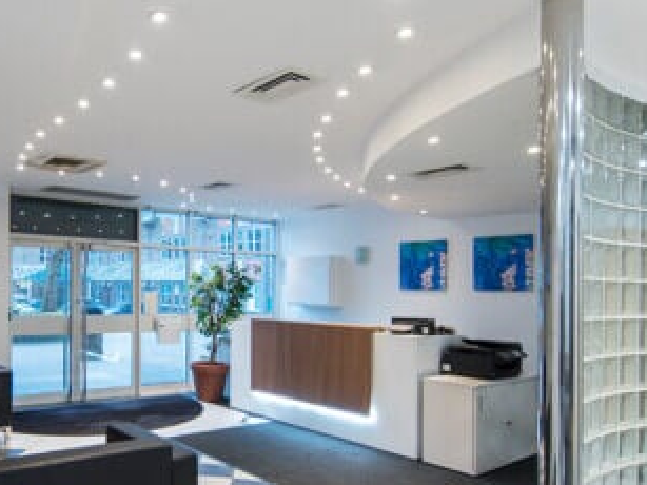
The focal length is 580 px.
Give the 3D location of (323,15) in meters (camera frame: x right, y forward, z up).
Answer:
(-0.05, 3.12, 1.08)

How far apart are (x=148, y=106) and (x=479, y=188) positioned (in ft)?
10.9

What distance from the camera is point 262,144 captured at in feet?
17.8

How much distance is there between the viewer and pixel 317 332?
6689 millimetres

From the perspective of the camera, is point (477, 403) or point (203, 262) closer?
point (477, 403)

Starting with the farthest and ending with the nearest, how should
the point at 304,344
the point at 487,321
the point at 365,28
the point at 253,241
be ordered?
1. the point at 253,241
2. the point at 487,321
3. the point at 304,344
4. the point at 365,28

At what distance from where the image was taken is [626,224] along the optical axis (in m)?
3.73

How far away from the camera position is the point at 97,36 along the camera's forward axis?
10.1 ft

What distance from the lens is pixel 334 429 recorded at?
6.31 metres

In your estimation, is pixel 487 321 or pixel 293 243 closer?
pixel 487 321

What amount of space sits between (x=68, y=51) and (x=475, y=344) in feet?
15.5

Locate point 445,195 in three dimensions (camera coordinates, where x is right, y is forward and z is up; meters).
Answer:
(1.11, 6.50, 0.42)

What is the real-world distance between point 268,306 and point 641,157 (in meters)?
7.08

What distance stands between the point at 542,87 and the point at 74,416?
19.2 ft

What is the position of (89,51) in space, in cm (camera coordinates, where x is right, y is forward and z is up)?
(-135, 324, 108)

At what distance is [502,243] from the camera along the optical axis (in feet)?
26.2

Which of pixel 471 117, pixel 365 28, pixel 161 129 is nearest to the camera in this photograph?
pixel 365 28

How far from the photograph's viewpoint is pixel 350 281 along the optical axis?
30.6ft

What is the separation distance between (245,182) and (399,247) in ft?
9.12

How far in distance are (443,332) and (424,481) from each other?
5.60ft

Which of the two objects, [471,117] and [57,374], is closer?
[471,117]

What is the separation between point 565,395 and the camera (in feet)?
8.63

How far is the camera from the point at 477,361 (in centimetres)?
569
